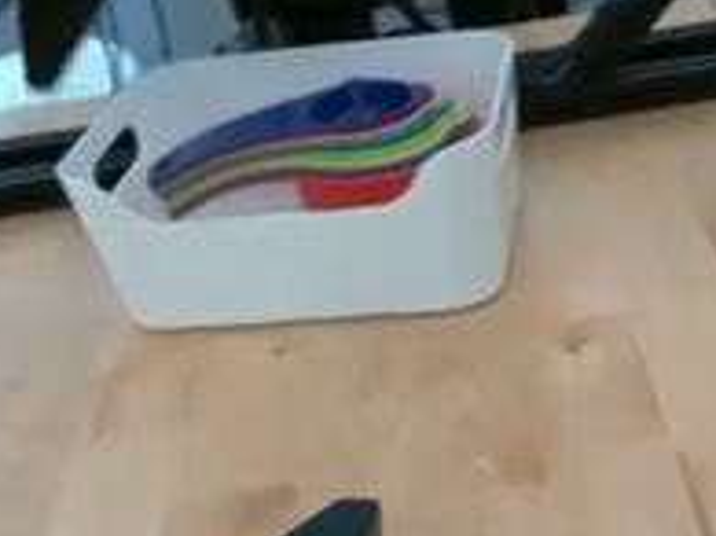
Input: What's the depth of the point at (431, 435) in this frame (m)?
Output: That's 0.455 metres.
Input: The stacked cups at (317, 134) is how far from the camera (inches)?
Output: Roughly 22.2 inches from the viewpoint.
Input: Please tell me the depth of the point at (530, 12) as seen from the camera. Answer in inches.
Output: Around 39.4 inches.
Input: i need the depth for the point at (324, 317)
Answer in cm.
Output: Around 54.0 centimetres.
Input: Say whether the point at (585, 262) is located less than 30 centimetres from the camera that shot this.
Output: no
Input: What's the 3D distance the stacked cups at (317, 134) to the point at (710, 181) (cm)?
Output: Around 19.5 centimetres.
